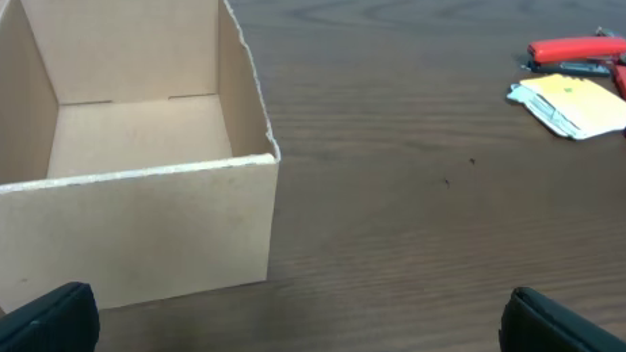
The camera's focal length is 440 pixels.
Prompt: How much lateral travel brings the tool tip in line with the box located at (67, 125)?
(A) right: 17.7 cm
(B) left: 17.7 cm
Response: B

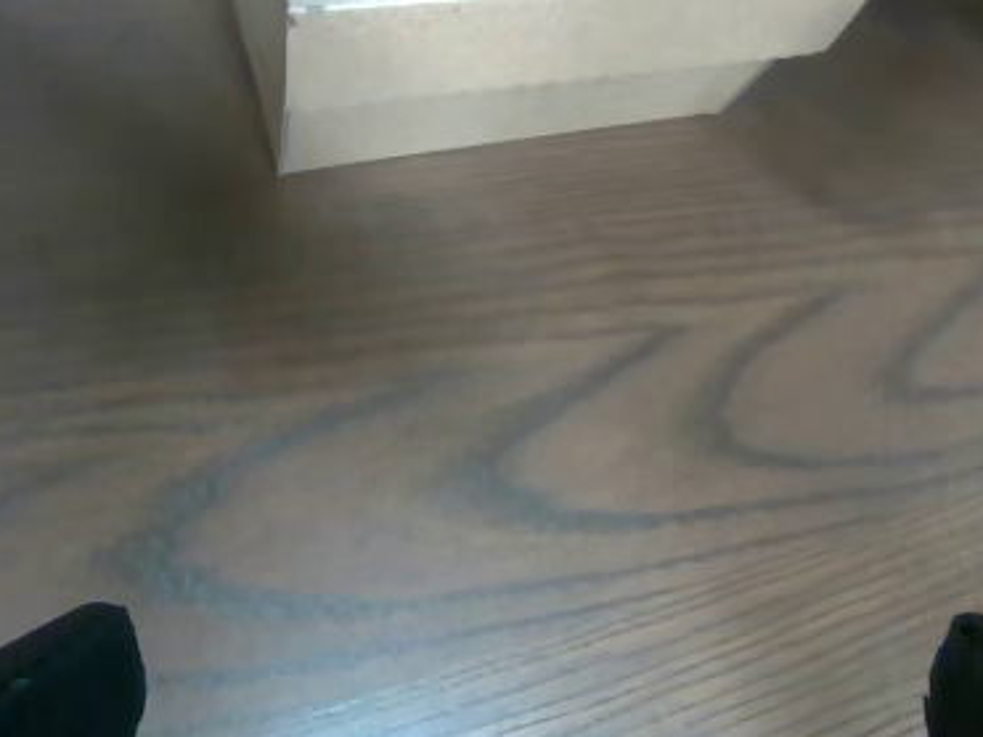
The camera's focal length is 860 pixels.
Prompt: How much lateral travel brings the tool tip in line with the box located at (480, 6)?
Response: left: 1.3 cm

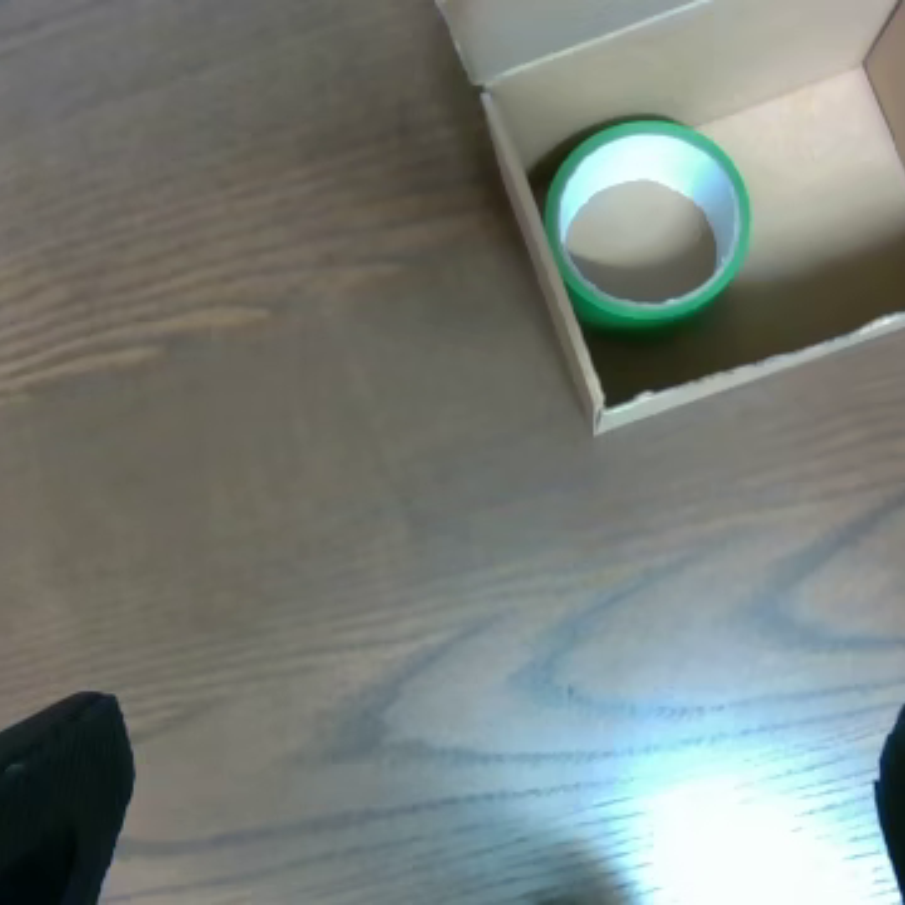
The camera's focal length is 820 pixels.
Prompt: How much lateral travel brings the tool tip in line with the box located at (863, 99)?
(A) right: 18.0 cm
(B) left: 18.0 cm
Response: A

